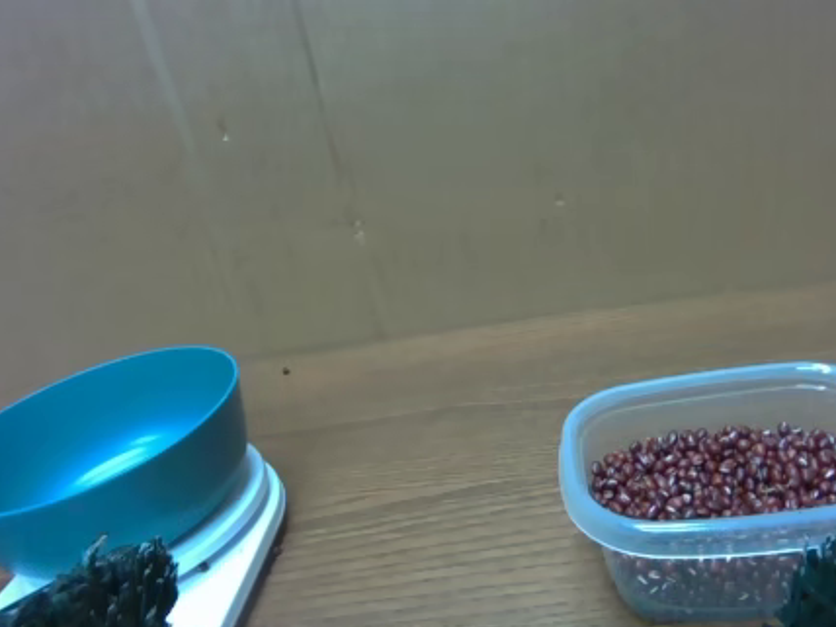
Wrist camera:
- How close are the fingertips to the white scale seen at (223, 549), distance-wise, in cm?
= 30.8
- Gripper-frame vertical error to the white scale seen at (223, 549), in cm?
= 17.9 down
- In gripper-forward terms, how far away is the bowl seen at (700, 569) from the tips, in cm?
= 12.4
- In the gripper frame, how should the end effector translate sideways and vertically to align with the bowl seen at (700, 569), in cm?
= 8.6 right and 11.5 down
